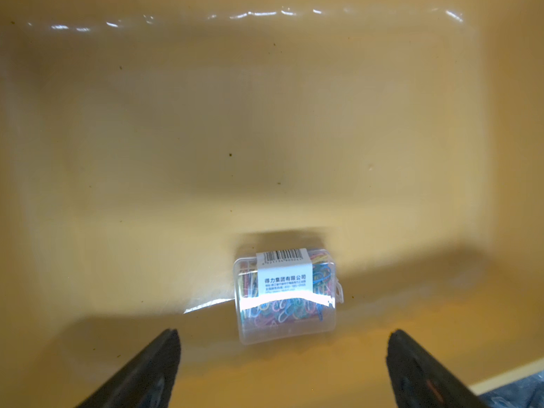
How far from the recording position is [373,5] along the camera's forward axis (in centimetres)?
16.1

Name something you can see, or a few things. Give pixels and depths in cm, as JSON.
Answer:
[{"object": "storage box", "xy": [277, 100], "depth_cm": 16.4}]

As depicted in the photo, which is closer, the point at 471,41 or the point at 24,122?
the point at 24,122

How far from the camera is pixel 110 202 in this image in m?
0.158

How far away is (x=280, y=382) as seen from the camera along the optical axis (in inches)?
5.78

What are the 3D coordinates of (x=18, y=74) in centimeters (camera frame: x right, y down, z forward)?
(-14.6, -7.0, 14.4)

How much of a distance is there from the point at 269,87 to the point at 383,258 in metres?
0.149

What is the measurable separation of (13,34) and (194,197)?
129mm

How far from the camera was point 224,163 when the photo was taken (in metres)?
0.163

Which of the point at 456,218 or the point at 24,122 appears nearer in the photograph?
the point at 24,122

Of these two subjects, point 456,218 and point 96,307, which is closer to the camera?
point 96,307

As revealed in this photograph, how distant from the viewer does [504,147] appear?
166 mm

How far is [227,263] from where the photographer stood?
170mm

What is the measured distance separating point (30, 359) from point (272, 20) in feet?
0.790

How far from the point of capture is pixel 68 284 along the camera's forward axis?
0.518 ft

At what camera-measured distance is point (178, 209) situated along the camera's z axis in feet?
0.533

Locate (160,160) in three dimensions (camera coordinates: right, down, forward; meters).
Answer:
(-0.073, -0.027, 0.159)

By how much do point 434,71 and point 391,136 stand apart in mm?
59
